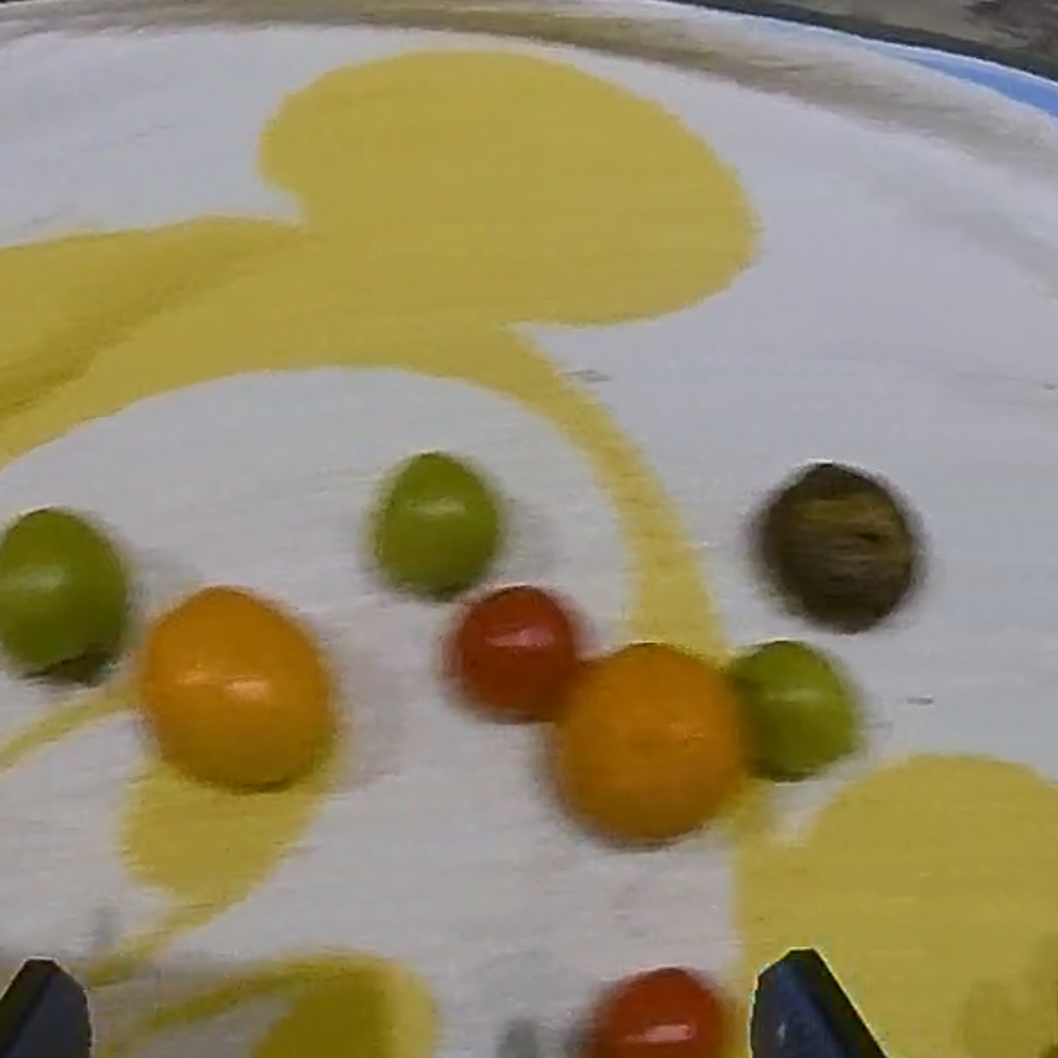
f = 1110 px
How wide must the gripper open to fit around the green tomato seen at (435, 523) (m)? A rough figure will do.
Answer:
Around 0.03 m.
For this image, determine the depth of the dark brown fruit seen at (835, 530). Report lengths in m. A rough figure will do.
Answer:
Around 0.24 m.
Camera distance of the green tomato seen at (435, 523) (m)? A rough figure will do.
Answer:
Around 0.23 m.
